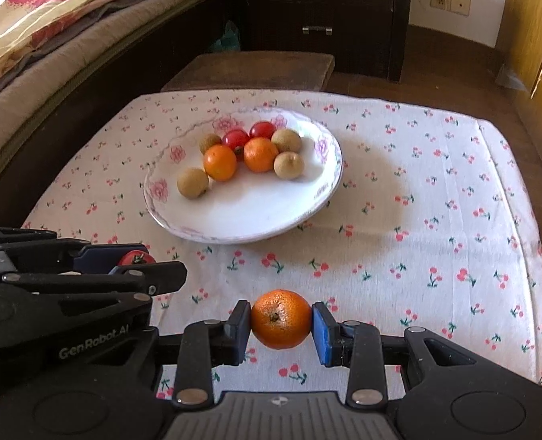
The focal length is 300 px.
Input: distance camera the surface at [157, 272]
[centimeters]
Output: 15.2
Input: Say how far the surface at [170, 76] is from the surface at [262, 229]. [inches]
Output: 22.6
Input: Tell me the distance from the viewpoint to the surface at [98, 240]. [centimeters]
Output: 27.4
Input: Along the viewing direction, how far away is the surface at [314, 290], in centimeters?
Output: 22.0
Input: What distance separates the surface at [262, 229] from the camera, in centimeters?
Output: 24.8
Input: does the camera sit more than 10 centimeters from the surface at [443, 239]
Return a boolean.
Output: true
